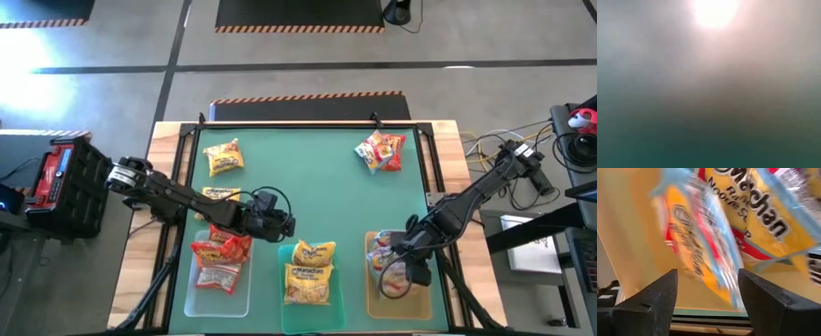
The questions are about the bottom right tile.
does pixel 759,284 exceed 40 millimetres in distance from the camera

yes

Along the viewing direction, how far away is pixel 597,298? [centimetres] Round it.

40 centimetres

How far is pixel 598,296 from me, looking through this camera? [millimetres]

403 millimetres

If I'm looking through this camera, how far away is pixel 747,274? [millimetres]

95 millimetres

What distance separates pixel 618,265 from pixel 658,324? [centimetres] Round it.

19 centimetres

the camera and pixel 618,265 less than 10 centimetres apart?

no

